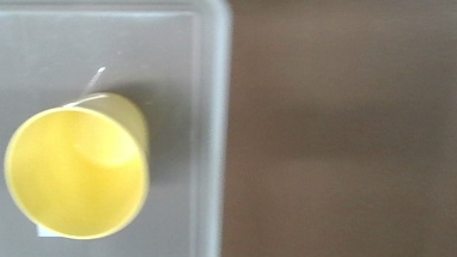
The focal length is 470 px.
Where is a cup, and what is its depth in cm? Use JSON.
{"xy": [77, 170], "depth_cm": 31.9}
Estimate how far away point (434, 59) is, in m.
0.299
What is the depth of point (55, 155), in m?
0.306
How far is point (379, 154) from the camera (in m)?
0.321
